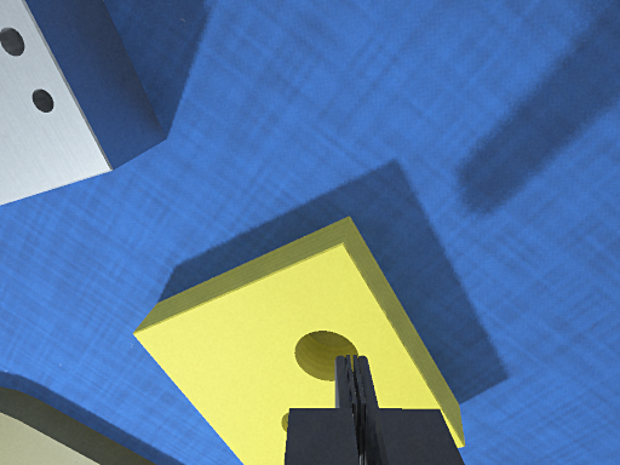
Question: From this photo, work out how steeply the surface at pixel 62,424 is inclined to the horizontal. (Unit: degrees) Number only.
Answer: 90

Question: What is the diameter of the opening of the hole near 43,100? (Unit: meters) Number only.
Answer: 0.006

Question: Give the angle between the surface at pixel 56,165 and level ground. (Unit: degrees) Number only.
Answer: 0

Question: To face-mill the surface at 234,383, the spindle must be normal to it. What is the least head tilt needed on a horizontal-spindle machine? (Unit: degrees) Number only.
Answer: 90

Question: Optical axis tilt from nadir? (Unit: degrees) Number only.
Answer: 29

